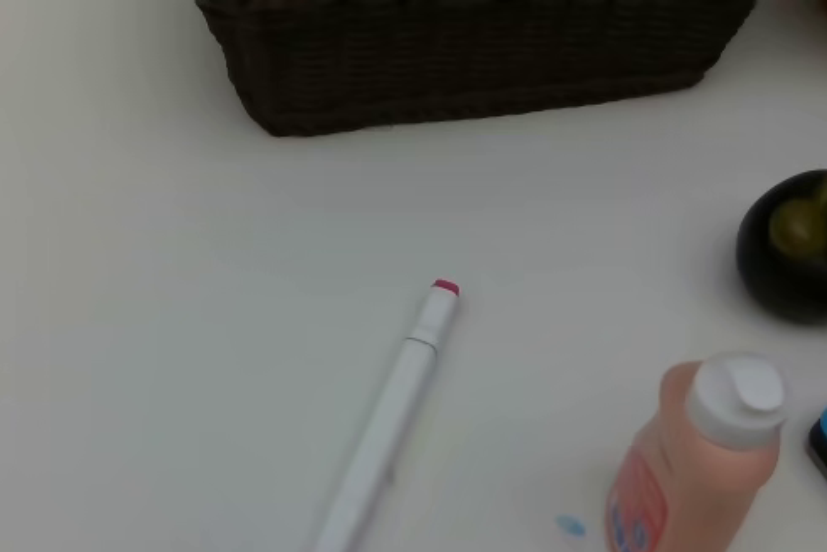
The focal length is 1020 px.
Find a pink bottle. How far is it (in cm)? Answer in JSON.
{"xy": [699, 463], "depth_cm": 31.0}
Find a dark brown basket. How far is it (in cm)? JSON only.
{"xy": [316, 66], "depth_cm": 45.2}
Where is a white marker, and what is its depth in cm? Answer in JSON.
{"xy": [395, 409], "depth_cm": 40.2}
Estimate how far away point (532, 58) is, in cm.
47.2
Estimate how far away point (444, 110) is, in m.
0.49
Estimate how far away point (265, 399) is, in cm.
41.5
